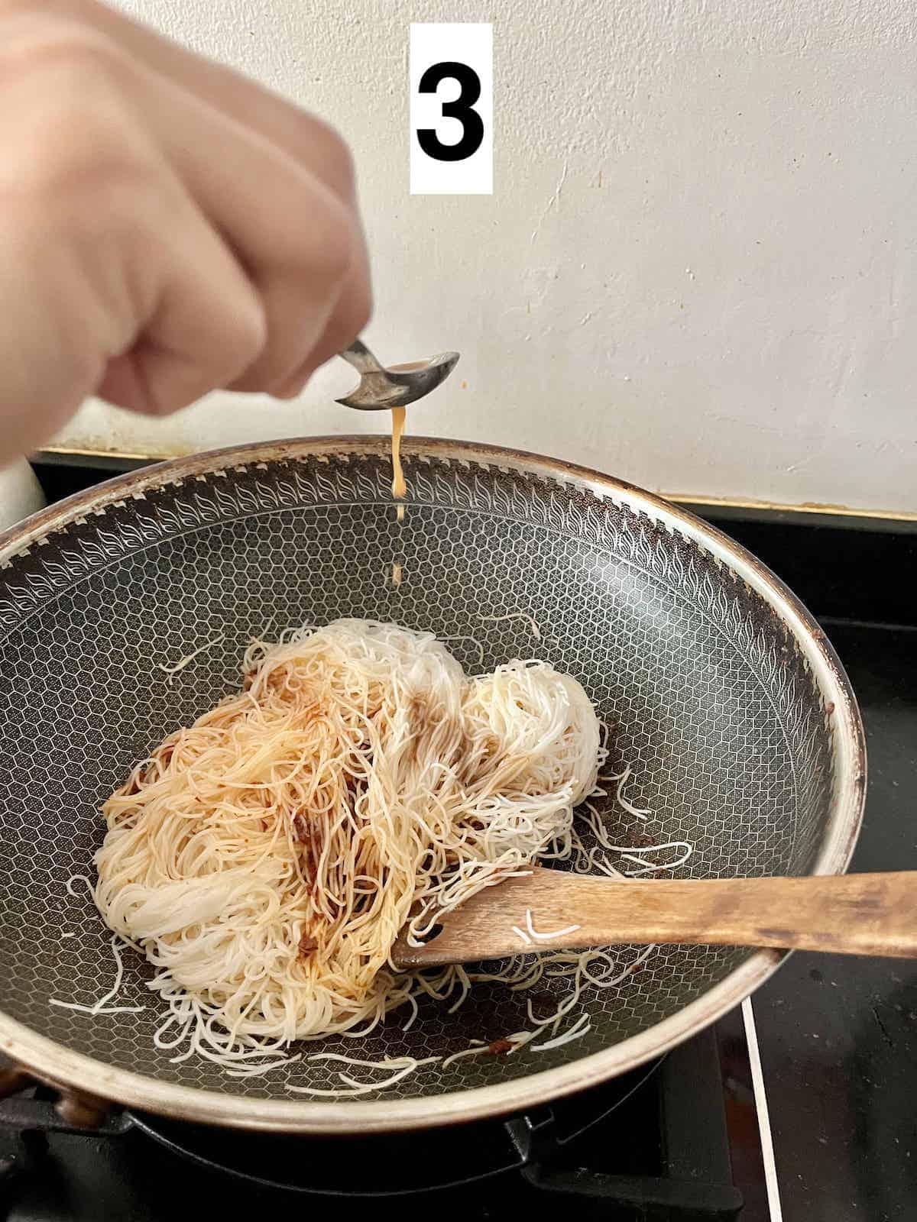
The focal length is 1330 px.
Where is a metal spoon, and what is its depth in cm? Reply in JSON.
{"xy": [393, 379], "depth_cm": 46.9}
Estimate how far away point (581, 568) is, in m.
0.53
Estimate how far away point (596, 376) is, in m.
0.57
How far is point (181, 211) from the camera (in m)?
0.29
